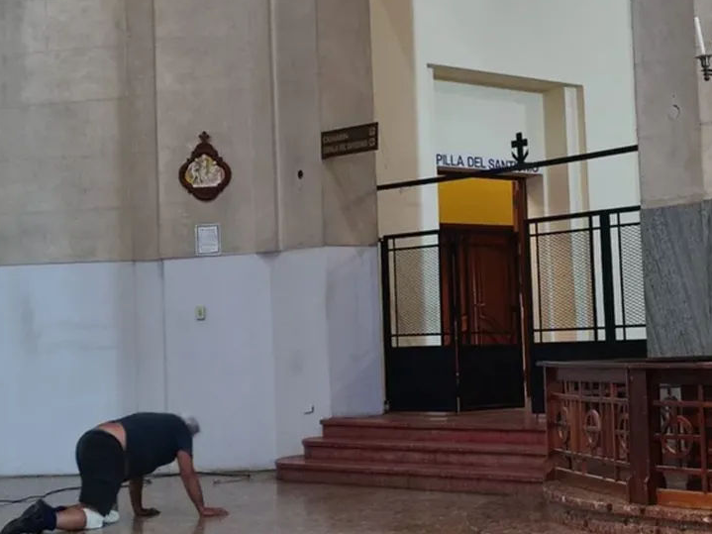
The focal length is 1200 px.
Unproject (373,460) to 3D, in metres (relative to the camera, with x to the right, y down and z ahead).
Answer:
(0.15, 1.60, 9.96)

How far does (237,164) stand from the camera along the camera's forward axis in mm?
11265

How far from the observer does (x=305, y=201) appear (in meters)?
11.1

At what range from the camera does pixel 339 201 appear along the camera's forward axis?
11.1 metres

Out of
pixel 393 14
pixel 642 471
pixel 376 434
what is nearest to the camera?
pixel 642 471

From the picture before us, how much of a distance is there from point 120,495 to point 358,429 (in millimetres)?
2086

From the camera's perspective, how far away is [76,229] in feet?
38.3

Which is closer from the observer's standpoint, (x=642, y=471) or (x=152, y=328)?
(x=642, y=471)

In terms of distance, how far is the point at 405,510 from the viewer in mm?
8085

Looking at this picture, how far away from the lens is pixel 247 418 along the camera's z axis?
36.6 ft

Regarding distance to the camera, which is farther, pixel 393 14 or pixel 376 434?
pixel 393 14

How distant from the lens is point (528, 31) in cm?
1393

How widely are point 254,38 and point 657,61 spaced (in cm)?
415

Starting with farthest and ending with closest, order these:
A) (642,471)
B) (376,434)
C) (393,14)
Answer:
(393,14)
(376,434)
(642,471)

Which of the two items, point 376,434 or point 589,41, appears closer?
point 376,434

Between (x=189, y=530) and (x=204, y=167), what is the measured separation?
4536 millimetres

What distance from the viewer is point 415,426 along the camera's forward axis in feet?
32.6

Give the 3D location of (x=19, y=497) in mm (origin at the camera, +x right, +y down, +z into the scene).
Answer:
(-2794, 1918, 10140)

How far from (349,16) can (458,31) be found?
233cm

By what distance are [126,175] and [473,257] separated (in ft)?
11.2

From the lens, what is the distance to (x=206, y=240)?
446 inches

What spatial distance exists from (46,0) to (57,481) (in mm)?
4616

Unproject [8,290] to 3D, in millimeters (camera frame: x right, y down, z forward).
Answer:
(-3331, 228, 11718)
